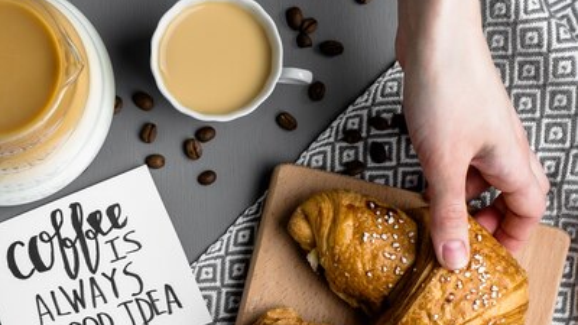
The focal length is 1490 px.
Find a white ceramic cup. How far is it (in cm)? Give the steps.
Pixel: (266, 26)
Edge pixels: (155, 29), (311, 81)
Apparent span = sqrt((311 - 155)^2 + (81 - 29)^2) = 164 px
True span ≈ 8.4 cm
Distance from the camera = focal length * true span / apparent span = 1490 * 8.4 / 164 = 76.3 cm
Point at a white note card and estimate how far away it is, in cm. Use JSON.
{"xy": [88, 279], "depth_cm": 77.9}
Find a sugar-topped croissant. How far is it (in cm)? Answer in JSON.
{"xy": [431, 309], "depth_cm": 71.6}
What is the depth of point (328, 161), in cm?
77.9
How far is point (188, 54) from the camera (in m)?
0.77
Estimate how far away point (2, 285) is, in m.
0.78
